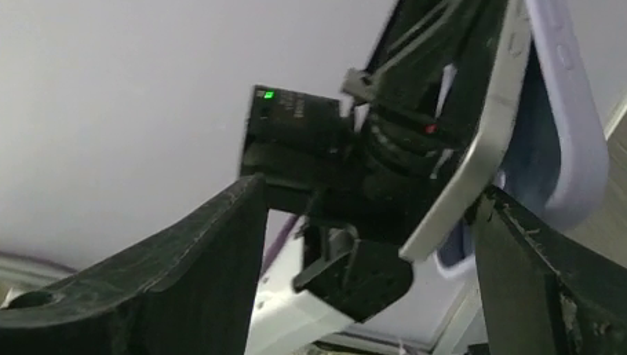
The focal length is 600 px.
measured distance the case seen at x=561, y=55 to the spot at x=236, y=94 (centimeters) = 60.0
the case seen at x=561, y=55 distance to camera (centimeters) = 12.9
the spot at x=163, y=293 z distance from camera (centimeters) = 8.2
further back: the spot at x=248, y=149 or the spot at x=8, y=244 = spot at x=8, y=244
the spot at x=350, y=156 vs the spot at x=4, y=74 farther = spot at x=4, y=74
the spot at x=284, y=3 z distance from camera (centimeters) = 64.8
